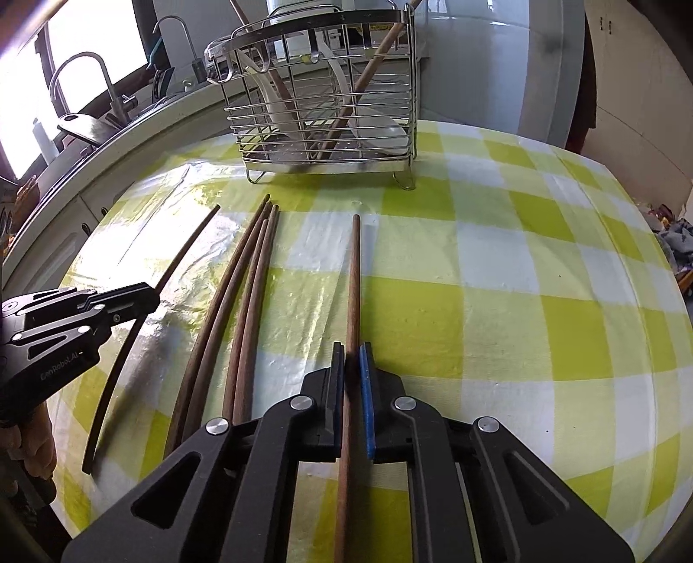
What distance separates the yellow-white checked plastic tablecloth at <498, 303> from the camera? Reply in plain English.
I'd estimate 141 millimeters.

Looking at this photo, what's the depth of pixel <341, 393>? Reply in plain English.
Somewhere near 88 millimeters.

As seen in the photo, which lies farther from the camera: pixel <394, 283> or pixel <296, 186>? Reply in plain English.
Farther: pixel <296, 186>

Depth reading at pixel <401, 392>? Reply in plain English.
Somewhere near 88 millimeters.

